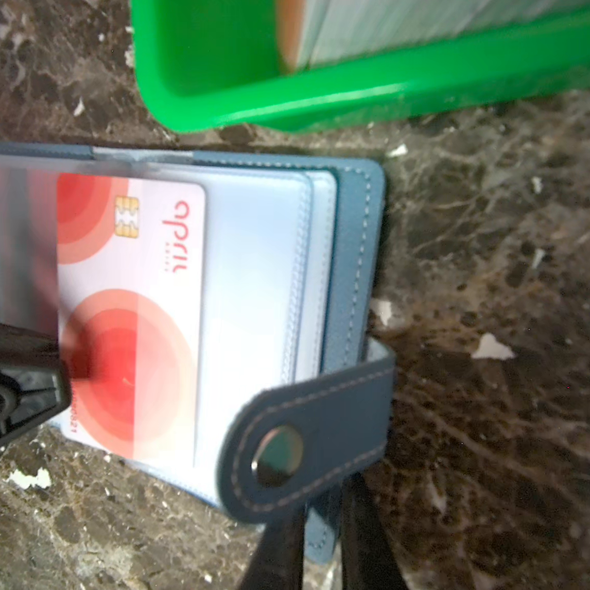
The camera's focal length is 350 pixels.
Relative to the end effector, the white credit card at <127, 305> falls on the left.
In this image, the green tray at <257, 100> sits on the gripper's left.
Looking through the wrist camera, the vertical separation between the gripper's forward line and the white credit card at <127, 305> is 1.4 in up.
The gripper's remaining advance to be level with the white credit card at <127, 305> is 1.3 in.
